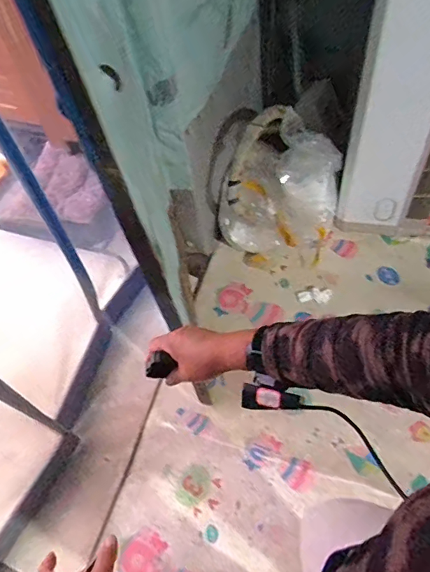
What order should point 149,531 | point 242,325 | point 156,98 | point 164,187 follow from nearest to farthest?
1. point 156,98
2. point 149,531
3. point 164,187
4. point 242,325

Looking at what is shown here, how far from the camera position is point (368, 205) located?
1767 millimetres

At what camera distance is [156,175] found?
1.46m

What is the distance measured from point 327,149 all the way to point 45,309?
1.08 metres

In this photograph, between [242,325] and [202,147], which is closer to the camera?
[202,147]

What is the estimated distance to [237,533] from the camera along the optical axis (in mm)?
1341

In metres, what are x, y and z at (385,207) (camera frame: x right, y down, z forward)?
(0.665, -0.309, 1.747)

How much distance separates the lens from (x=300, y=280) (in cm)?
177.3

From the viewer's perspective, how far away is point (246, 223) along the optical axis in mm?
1636

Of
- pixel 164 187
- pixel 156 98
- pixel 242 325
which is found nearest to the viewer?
pixel 156 98

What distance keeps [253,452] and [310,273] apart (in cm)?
70.5

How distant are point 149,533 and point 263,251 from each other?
984 millimetres

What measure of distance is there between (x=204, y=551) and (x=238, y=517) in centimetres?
12.7

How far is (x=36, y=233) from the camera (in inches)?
76.49

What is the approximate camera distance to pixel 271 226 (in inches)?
64.00

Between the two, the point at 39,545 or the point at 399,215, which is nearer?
the point at 39,545

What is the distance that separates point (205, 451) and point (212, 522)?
19.6 cm

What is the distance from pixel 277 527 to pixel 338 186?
1133 millimetres

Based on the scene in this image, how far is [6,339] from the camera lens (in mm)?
1420

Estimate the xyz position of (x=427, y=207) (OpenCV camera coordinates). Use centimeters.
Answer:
(85.5, -31.7, 180.5)

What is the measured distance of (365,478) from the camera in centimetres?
133.4

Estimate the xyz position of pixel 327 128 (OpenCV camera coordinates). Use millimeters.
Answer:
(515, -723, 2029)

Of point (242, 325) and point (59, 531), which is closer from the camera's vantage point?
point (59, 531)
